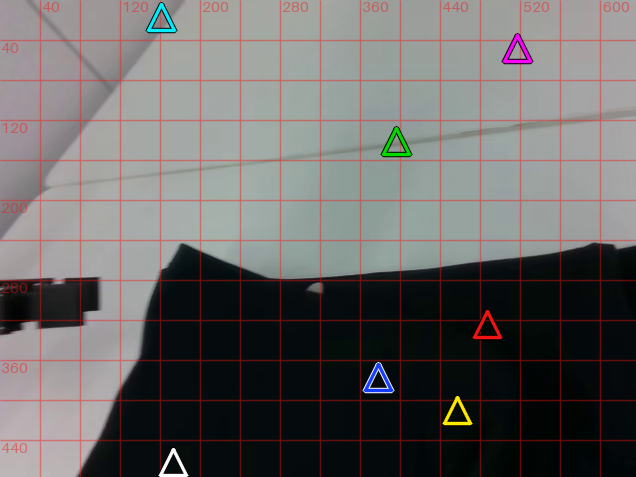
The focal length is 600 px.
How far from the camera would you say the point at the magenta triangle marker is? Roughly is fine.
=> approx. 0.40 m
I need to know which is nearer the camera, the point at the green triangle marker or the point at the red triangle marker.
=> the point at the red triangle marker
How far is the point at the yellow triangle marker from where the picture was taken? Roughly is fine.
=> approx. 0.25 m
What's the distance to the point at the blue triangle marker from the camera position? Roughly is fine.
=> approx. 0.29 m
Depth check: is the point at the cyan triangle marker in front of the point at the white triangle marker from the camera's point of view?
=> no
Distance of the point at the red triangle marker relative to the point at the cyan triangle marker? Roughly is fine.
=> approx. 0.78 m
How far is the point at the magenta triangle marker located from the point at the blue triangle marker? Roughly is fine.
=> approx. 0.25 m
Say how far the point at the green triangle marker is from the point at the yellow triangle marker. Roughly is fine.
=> approx. 0.21 m
